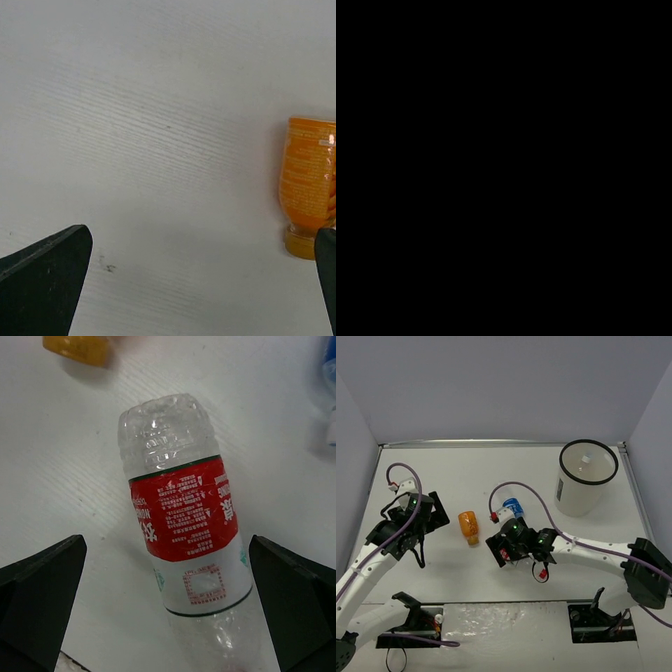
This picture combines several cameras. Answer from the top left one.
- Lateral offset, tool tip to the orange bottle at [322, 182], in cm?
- right: 8.5 cm
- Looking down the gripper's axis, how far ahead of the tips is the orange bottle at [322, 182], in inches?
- 4.2 in
